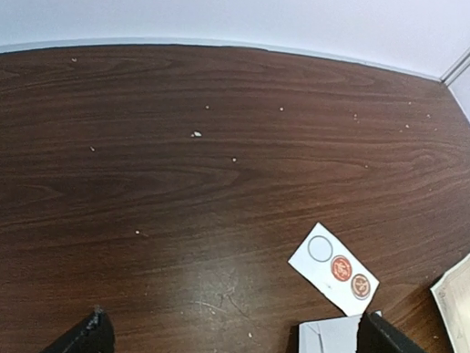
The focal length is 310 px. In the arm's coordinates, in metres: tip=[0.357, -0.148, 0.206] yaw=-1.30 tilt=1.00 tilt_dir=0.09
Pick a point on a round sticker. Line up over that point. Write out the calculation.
Round sticker: at (340, 264)
Where the gripper would land: (176, 336)
Offset right in the picture: about 0.186 m
Offset up in the picture: about 0.082 m
Picture right, in the arm's axes = (cos(yaw), sin(yaw)) = (cos(-1.30), sin(-1.30)) = (0.267, -0.964)
Picture up, in the arm's axes = (-sin(yaw), cos(yaw)) = (0.964, 0.267)
Move = offset right * picture right + offset up * picture up = 0.186 * (0.267, -0.964) + 0.082 * (0.964, 0.267) = (0.129, -0.157) m
Target = tip + move = (0.357, -0.148) + (0.129, -0.157) = (0.486, -0.305) m
Length of the move = sqrt(0.129^2 + (-0.157)^2) = 0.203 m
Lined up before moving (within 0.02 m)? 0.203 >= 0.02, so no
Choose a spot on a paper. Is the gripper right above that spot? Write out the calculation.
Paper: at (321, 259)
Where the gripper would land: (176, 336)
Offset right in the picture: about 0.160 m
Offset up in the picture: about 0.087 m
Picture right, in the arm's axes = (cos(yaw), sin(yaw)) = (cos(-1.30), sin(-1.30)) = (0.267, -0.964)
Picture up, in the arm's axes = (-sin(yaw), cos(yaw)) = (0.964, 0.267)
Move = offset right * picture right + offset up * picture up = 0.160 * (0.267, -0.964) + 0.087 * (0.964, 0.267) = (0.127, -0.131) m
Target = tip + move = (0.357, -0.148) + (0.127, -0.131) = (0.484, -0.279) m
Length of the move = sqrt(0.127^2 + (-0.131)^2) = 0.182 m
Lined up (within 0.02 m)? 0.182 >= 0.02, so no
